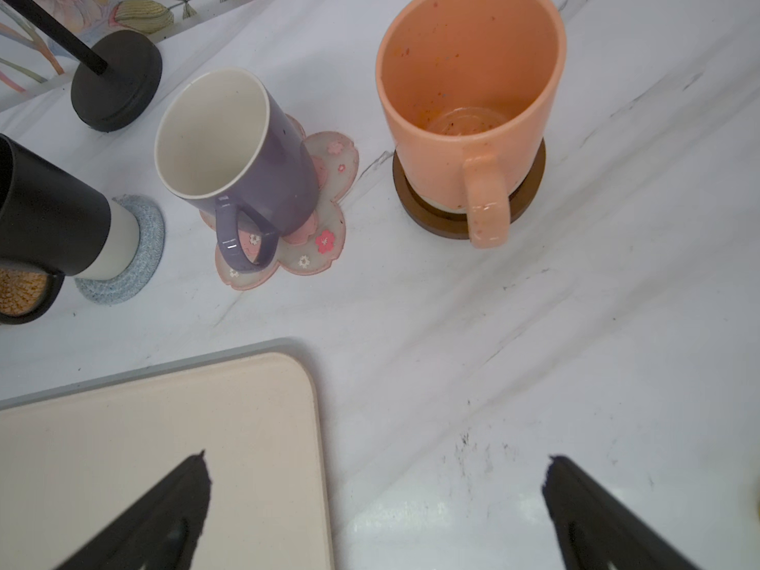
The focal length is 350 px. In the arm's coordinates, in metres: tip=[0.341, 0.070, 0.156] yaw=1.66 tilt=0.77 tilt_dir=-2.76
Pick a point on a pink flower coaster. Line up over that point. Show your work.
Pink flower coaster: at (310, 249)
Going straight down, the gripper lands at: (429, 421)
Error right in the image ≈ -0.091 m
Error up in the image ≈ 0.122 m
Image right, in the arm's axes = (cos(yaw), sin(yaw)) = (cos(1.66), sin(1.66)) = (-0.089, 0.996)
Image up, in the arm's axes = (-sin(yaw), cos(yaw)) = (-0.996, -0.089)
Move = error right · image right + error up · image up = -0.091 · (-0.089, 0.996) + 0.122 · (-0.996, -0.089) = (-0.113, -0.101) m
Goal = tip + move = (0.341, 0.070) + (-0.113, -0.101) = (0.228, -0.031) m
Length of the move = √((-0.113)² + (-0.101)²) = 0.152 m
Lined up before the move (within 0.02 m)? 0.152 ≥ 0.02, so no
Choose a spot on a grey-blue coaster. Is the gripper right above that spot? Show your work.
Grey-blue coaster: at (112, 291)
Going straight down, the gripper lands at: (429, 421)
Error right in the image ≈ -0.289 m
Error up in the image ≈ 0.101 m
Image right, in the arm's axes = (cos(yaw), sin(yaw)) = (cos(1.66), sin(1.66)) = (-0.089, 0.996)
Image up, in the arm's axes = (-sin(yaw), cos(yaw)) = (-0.996, -0.089)
Move = error right · image right + error up · image up = -0.289 · (-0.089, 0.996) + 0.101 · (-0.996, -0.089) = (-0.075, -0.297) m
Goal = tip + move = (0.341, 0.070) + (-0.075, -0.297) = (0.266, -0.227) m
Length of the move = √((-0.075)² + (-0.297)²) = 0.306 m
Lined up (within 0.02 m)? 0.306 ≥ 0.02, so no
